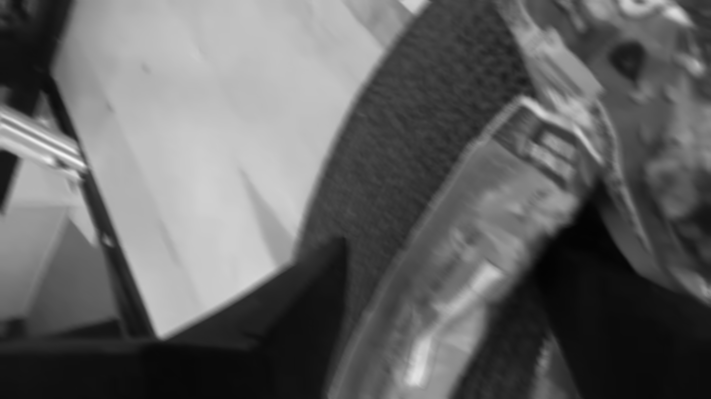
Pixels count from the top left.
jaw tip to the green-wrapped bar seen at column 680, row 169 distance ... 5.8 centimeters.
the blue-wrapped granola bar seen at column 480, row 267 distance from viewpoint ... 9.2 centimeters.
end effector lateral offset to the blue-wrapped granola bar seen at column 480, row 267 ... Right: 0.7 centimeters.
